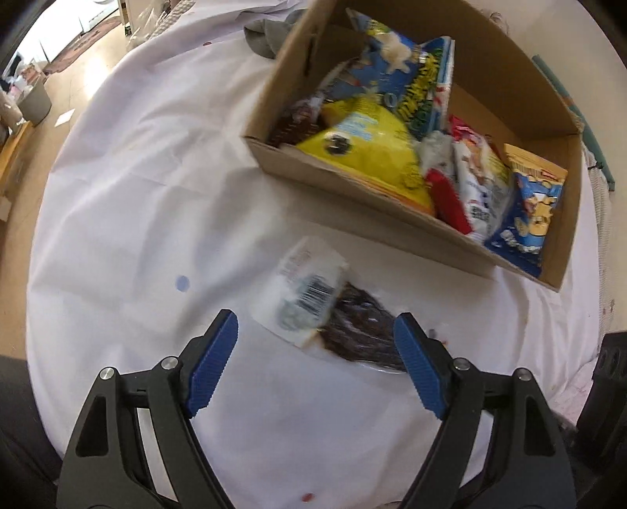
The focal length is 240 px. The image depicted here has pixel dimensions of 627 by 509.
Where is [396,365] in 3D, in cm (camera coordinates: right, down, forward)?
(6.1, 8.5, 15.9)

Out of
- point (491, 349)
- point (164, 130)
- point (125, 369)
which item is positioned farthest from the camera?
point (491, 349)

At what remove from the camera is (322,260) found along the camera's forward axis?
16.2cm

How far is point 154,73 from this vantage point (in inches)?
6.11

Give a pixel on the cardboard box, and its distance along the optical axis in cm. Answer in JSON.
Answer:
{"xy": [352, 212], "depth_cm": 17.4}

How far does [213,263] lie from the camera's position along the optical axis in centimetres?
14.1

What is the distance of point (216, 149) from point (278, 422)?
19.8 cm

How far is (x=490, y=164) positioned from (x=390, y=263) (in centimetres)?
13.1

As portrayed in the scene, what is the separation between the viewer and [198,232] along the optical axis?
0.466ft

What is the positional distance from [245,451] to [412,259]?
18.9 centimetres

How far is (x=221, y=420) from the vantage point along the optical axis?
0.118 m

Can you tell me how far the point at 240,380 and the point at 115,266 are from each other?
114mm

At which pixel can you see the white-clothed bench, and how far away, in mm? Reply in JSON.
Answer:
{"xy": [129, 219], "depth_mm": 129}

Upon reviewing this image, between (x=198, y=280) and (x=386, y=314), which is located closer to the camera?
(x=198, y=280)

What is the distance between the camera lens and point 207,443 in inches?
4.31

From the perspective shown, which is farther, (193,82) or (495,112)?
(495,112)

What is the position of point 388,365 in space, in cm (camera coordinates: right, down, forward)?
(5.4, 8.4, 15.8)

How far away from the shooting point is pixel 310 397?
139mm

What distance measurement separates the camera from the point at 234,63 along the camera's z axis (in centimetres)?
18.1

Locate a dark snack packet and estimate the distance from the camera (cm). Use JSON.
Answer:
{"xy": [354, 331], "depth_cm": 15.7}
